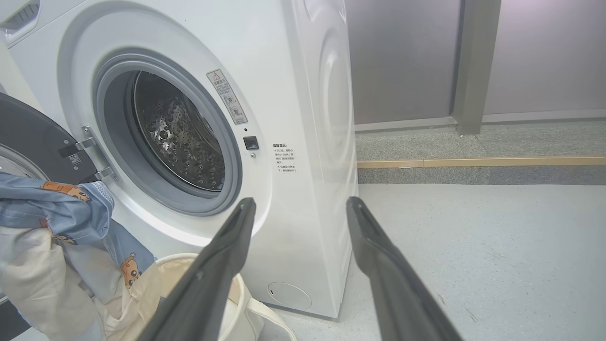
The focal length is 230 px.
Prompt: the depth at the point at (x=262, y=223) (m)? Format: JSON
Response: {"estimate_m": 0.444}

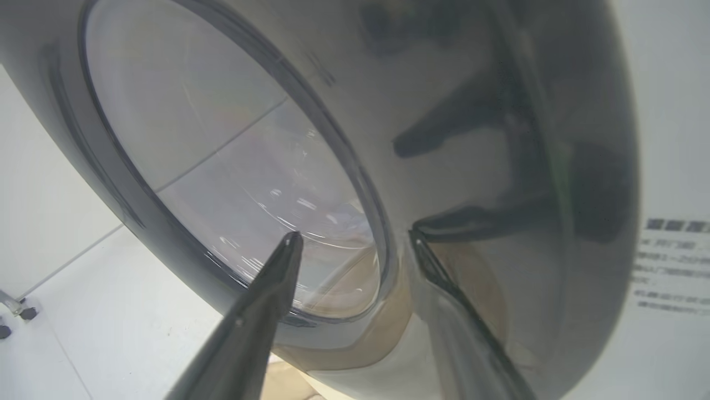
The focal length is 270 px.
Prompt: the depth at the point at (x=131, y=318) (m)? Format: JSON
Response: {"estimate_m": 0.970}

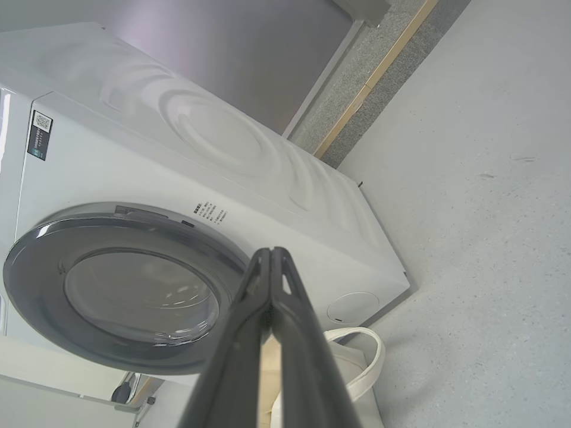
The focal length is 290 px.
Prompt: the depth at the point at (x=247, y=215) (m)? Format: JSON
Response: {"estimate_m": 0.468}

